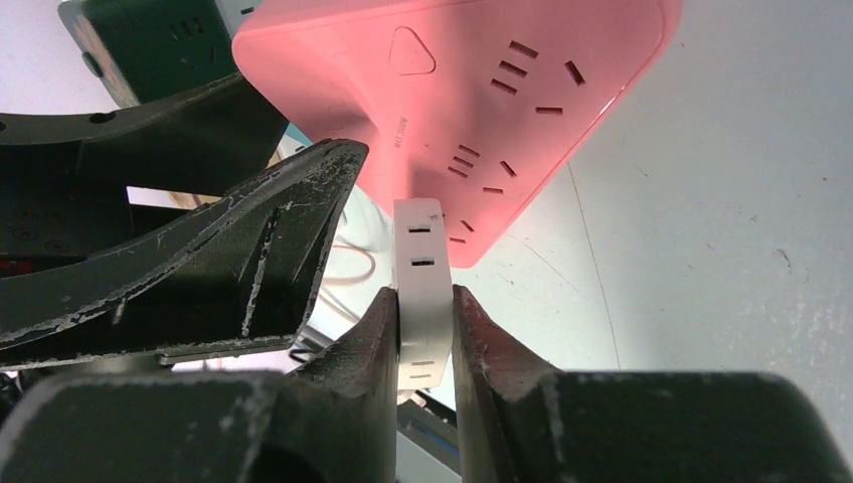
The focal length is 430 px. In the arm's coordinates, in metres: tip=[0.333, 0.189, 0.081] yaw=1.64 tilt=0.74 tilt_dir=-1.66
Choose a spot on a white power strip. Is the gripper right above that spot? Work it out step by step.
White power strip: at (421, 267)
Where the gripper would land: (496, 234)
Offset right in the picture ≈ 0.000 m
Offset up in the picture ≈ 0.015 m (measured in the arm's xy plane; from this camera angle, the point appears below the landing spot)
Picture right, in the arm's axes = (cos(yaw), sin(yaw)) = (cos(1.64), sin(1.64)) = (-0.069, 0.998)
Picture up, in the arm's axes = (-sin(yaw), cos(yaw)) = (-0.998, -0.069)
Move = offset right * picture right + offset up * picture up = 0.000 * (-0.069, 0.998) + 0.015 * (-0.998, -0.069) = (-0.015, -0.001) m
Target = tip + move = (0.333, 0.189) + (-0.015, -0.001) = (0.318, 0.188) m
Distance to move = sqrt((-0.015)^2 + (-0.001)^2) = 0.015 m
Lined up (within 0.02 m)? 0.015 < 0.02, so yes
